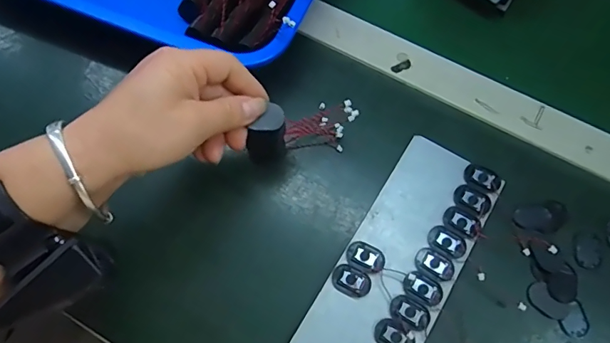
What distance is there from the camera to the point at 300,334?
0.31 metres

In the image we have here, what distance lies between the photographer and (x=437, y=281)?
0.32 metres

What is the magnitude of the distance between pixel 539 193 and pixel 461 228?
73 mm

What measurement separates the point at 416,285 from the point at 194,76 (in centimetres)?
21.0

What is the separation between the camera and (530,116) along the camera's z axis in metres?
0.37

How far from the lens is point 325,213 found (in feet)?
1.13

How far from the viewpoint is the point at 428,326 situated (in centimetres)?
30.9

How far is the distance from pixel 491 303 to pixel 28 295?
30.1cm

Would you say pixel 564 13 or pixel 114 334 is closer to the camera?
pixel 114 334

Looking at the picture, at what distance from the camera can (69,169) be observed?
0.24 m

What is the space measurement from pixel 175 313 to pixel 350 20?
299mm

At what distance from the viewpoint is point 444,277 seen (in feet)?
1.05

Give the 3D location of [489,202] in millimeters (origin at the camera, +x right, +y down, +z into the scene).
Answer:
(142, 24, 339)

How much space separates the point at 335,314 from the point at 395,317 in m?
0.04

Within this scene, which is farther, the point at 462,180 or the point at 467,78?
the point at 467,78

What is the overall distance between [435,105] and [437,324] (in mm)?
178

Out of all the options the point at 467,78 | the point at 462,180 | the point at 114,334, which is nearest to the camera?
the point at 114,334

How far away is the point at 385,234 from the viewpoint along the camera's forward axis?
0.33 m

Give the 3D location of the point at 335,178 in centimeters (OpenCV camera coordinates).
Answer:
(2.5, 0.6, 35.5)

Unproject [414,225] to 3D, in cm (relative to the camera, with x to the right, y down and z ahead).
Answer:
(8.3, 4.1, 33.4)

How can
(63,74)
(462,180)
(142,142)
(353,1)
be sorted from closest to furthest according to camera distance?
(142,142)
(462,180)
(63,74)
(353,1)

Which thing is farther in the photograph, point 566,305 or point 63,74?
point 63,74

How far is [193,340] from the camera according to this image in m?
0.32
